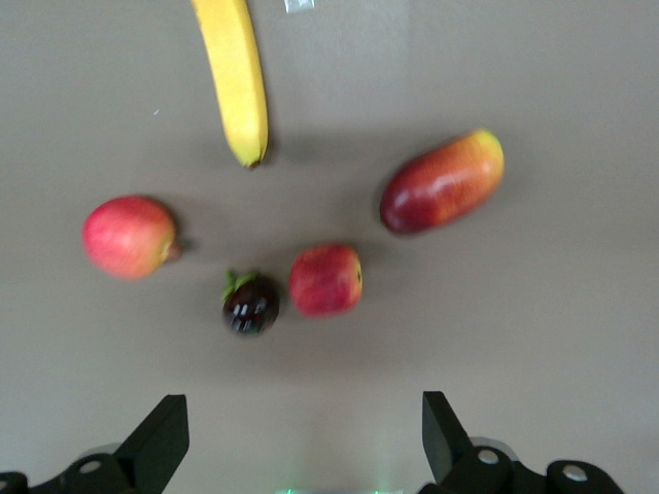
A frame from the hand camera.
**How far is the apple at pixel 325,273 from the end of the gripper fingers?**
~21.1 centimetres

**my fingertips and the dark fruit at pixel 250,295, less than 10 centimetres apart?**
No

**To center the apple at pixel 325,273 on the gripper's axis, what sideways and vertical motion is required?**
Right: 0.4 centimetres, then up: 2.4 centimetres

